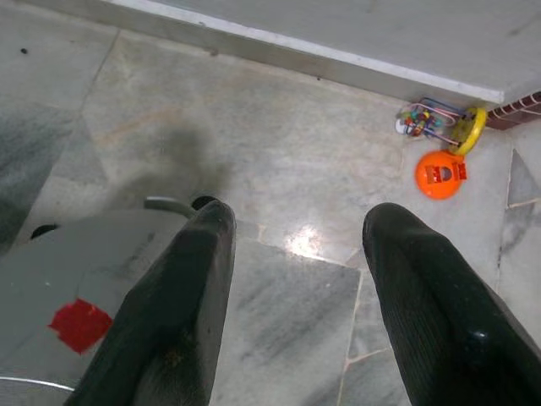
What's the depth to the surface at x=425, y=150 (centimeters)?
65.5 centimeters
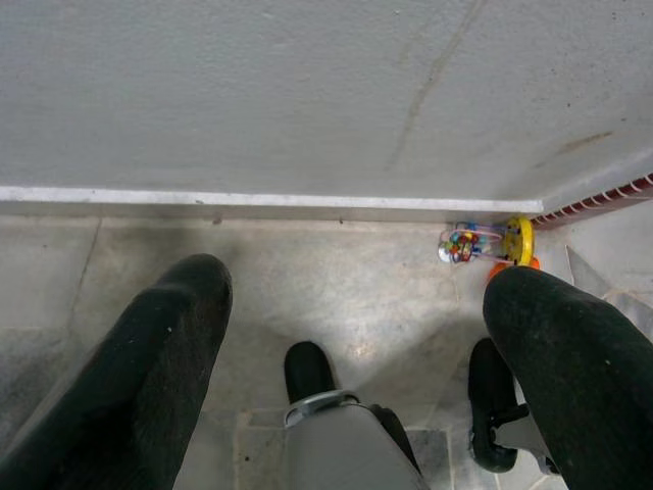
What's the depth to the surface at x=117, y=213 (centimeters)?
63.8 centimeters
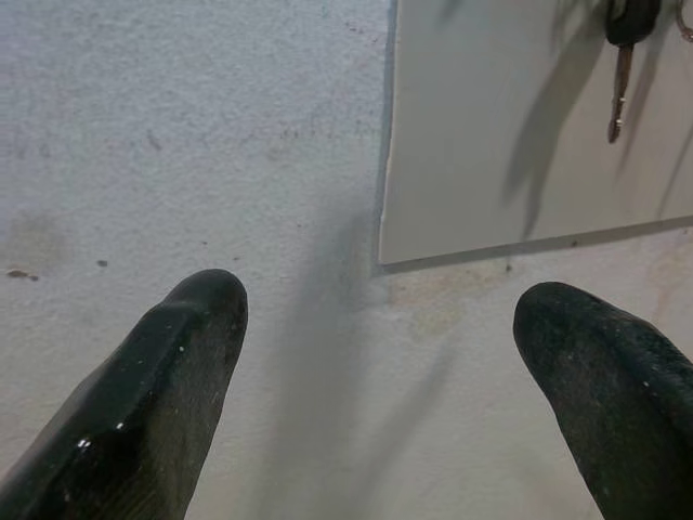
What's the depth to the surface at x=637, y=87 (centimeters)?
25.3 centimeters
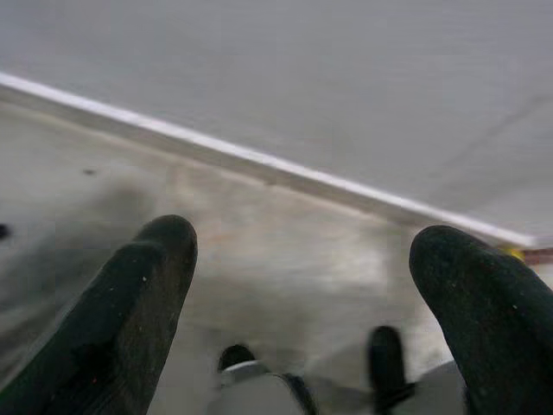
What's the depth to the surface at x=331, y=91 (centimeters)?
39.1 centimeters
